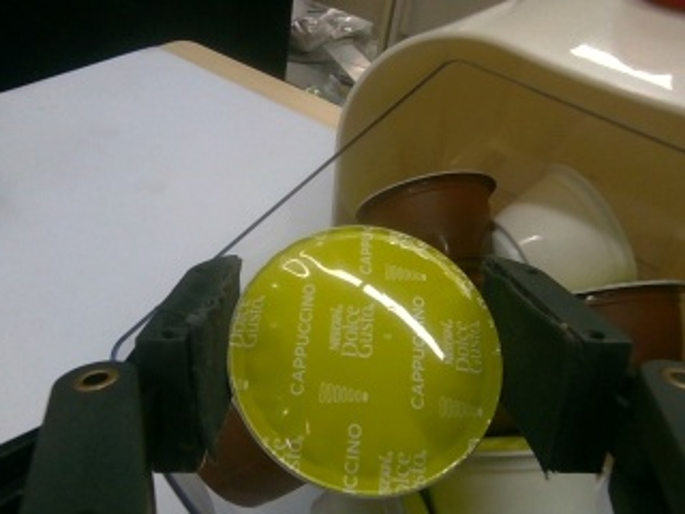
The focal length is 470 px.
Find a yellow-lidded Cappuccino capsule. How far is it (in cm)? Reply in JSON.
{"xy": [364, 358], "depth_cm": 8.6}
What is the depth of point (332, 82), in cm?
187.6
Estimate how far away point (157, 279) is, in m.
0.316
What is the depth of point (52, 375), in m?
0.260
